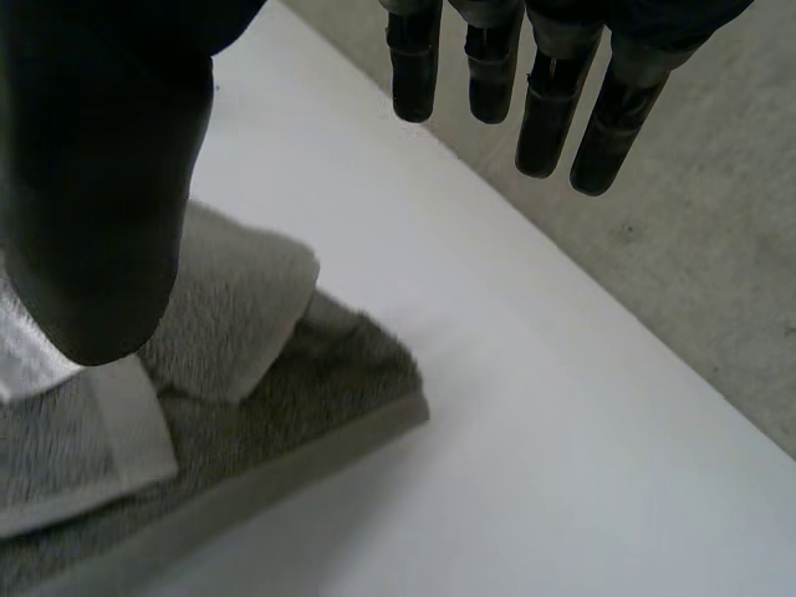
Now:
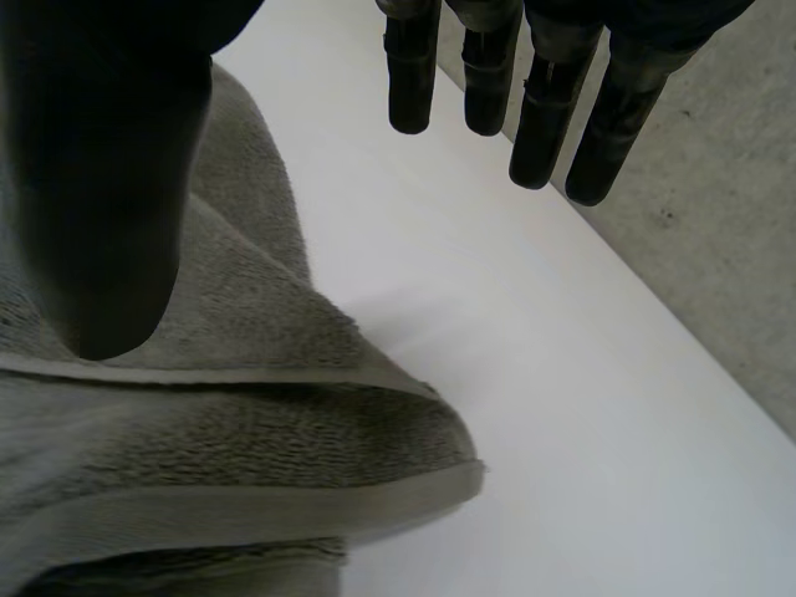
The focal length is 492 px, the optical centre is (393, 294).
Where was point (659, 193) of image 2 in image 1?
[619, 209]
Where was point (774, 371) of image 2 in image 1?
[745, 372]
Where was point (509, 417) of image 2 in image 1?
[499, 457]
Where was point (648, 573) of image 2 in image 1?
out of view
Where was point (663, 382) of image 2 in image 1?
[643, 397]
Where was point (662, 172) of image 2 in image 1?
[619, 189]
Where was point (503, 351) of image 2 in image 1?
[486, 387]
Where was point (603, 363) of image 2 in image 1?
[585, 386]
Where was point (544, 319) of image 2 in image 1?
[522, 348]
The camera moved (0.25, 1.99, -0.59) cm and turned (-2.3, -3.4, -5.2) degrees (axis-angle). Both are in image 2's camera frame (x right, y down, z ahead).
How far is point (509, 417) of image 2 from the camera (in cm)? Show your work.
Same point in image 1: (499, 457)
Lens distortion: small
Without the rotation = (499, 457) rotated by (2.3, 3.4, 5.2) degrees = (514, 448)
Parallax in y = 448 - 417 = 31 px
Pixels from centre = 448 - 294 = 154 px
Depth = (focal length · move down - pixels from centre · move ahead) / parallax = (492 · 1.99 - 154 · (-0.59)) / 31 = (979.08 - (-90.86)) / 31 = 1069.94 / 31 = 34.5 cm
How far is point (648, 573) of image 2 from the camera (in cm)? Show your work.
Same point in image 1: out of view, so can't triangulate
Depth by eye ≈ 31.7 cm
